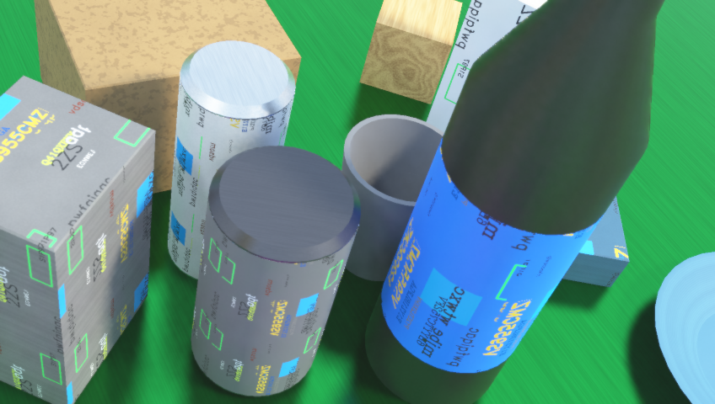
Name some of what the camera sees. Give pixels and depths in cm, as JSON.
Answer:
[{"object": "cube", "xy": [411, 46], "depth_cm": 57.9}]

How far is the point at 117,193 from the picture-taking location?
13.76 inches

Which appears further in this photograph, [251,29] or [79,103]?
[251,29]

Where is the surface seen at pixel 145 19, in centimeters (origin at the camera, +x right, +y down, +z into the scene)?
(-11.6, -10.0, 46.4)

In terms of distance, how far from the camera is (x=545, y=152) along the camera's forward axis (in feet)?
1.012

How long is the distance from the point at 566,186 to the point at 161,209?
265 mm

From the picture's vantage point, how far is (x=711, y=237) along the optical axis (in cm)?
58.1

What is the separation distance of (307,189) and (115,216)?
8.2 cm

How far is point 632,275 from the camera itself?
54.1 centimetres

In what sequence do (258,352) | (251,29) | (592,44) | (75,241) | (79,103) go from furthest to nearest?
(251,29) > (258,352) > (79,103) > (75,241) > (592,44)

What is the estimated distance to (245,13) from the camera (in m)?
0.486

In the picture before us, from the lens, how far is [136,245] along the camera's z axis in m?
0.401

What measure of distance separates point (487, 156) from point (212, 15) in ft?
0.730

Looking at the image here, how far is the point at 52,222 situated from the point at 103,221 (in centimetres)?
2.9

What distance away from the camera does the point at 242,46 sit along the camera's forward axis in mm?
400

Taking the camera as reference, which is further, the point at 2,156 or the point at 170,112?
the point at 170,112

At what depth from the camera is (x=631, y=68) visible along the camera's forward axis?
0.296 metres

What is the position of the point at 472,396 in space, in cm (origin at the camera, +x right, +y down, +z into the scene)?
(6.1, 10.2, 44.4)
